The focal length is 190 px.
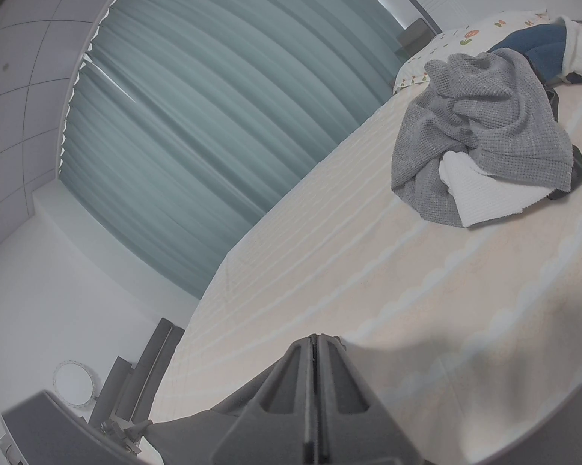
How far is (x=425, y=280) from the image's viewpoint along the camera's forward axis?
0.539 ft

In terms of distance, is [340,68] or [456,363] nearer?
[456,363]

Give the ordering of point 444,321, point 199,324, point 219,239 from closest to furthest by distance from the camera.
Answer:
point 444,321, point 199,324, point 219,239

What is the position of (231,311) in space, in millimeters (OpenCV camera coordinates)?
(-181, 236, 551)

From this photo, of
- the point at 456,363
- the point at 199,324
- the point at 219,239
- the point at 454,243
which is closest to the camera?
the point at 456,363

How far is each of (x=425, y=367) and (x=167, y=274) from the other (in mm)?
2664

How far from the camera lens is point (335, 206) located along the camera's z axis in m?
0.468

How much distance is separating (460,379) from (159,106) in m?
1.947

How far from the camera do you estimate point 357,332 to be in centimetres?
19.1

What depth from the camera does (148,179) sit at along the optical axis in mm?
1554

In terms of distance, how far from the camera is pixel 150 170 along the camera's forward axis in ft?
4.943

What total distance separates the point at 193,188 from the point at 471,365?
5.977ft

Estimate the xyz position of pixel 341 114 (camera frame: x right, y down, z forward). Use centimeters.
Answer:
(32.5, -79.3, 115.5)

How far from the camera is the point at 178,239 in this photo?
6.148 feet

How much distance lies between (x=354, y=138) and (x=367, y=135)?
0.153 metres

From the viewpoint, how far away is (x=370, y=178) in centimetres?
41.4

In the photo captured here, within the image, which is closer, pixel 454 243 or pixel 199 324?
pixel 454 243

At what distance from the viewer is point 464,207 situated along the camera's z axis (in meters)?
0.146

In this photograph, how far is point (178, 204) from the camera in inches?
65.46

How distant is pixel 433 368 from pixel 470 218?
139 millimetres

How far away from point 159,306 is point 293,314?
7.893ft

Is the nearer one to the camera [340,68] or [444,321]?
[444,321]

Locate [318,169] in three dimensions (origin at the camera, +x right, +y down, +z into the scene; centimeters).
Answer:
(13.9, -31.9, 95.7)
